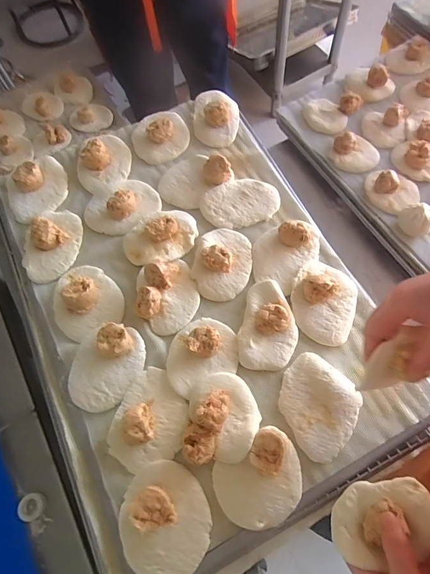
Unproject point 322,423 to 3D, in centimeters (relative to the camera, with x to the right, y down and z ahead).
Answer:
(12.4, 15.7, 40.0)

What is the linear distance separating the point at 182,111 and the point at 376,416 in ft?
1.814

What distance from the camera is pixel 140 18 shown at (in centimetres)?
91.9

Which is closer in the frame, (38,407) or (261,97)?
(38,407)

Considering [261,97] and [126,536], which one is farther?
[261,97]

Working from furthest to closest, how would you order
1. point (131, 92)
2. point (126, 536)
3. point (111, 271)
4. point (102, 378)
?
point (131, 92) > point (111, 271) > point (102, 378) > point (126, 536)

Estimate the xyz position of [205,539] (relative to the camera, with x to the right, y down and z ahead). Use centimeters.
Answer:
(-0.8, 26.2, 36.8)

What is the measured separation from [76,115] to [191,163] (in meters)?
0.550

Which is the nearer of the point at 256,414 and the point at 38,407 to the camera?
the point at 256,414

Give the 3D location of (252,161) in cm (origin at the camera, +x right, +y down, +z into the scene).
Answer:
(6.0, -19.5, 56.0)

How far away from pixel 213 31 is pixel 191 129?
64.2 cm

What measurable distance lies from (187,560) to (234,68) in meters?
1.883

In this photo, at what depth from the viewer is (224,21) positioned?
1038 millimetres

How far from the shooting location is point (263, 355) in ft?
1.422

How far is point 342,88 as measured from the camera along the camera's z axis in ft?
2.412

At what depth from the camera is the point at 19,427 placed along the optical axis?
0.519 metres

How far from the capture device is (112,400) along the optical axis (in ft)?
1.415

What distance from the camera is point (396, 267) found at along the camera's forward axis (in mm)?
612

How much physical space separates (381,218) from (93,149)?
47.9 centimetres

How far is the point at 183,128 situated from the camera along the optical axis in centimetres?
60.0

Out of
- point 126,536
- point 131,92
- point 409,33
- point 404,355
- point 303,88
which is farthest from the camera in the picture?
point 303,88

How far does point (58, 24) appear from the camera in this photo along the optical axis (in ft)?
6.870

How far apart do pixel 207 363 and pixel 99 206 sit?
287 millimetres
